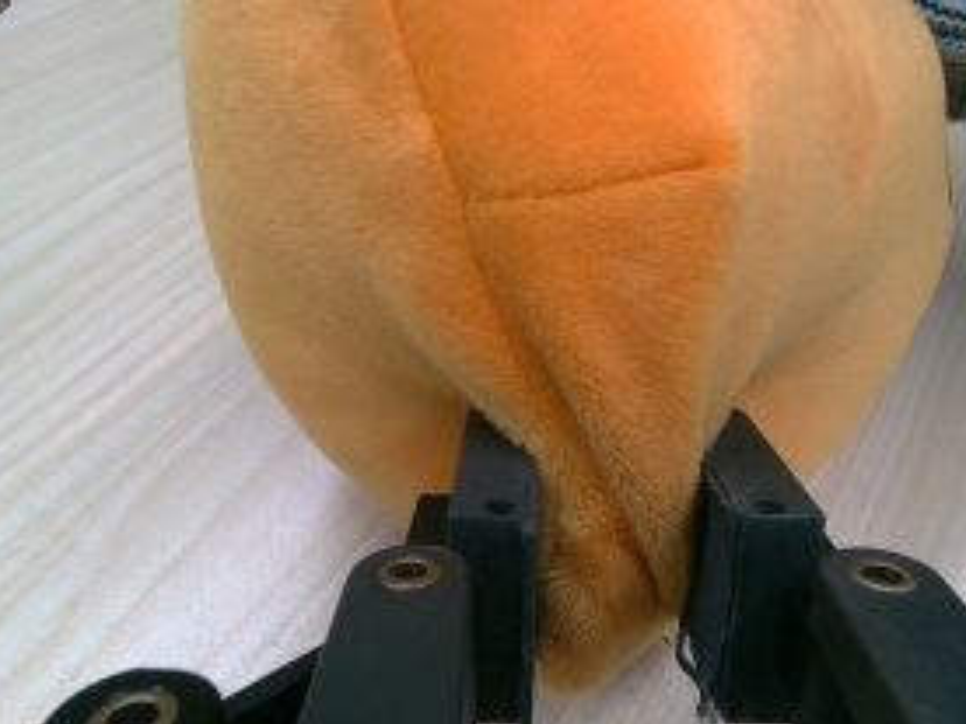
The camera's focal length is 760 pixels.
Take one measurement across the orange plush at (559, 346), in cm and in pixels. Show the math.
Physical span: about 9.4 cm
Endpoints: (250, 346), (908, 346)
Span in the image = 908 - 250 = 658 px
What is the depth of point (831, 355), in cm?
10.1
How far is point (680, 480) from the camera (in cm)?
8.2
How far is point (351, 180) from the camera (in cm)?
7.4
